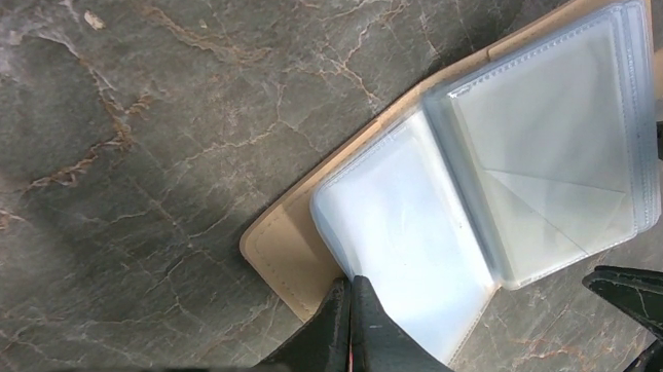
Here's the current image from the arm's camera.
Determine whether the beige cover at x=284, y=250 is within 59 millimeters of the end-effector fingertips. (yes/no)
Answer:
Yes
